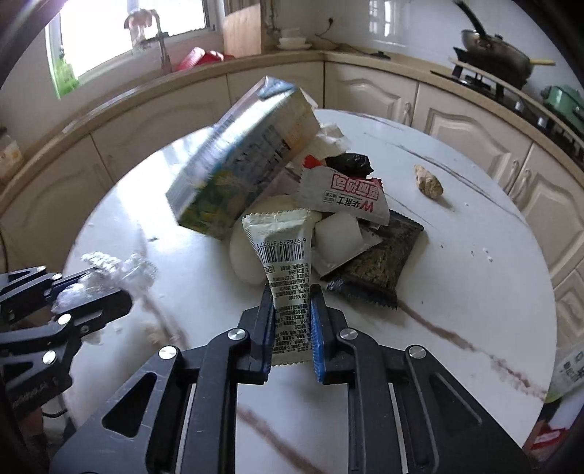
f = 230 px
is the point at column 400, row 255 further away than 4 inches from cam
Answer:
Yes.
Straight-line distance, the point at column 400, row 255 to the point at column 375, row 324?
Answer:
2.1 inches.
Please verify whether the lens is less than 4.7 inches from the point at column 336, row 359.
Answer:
Yes.
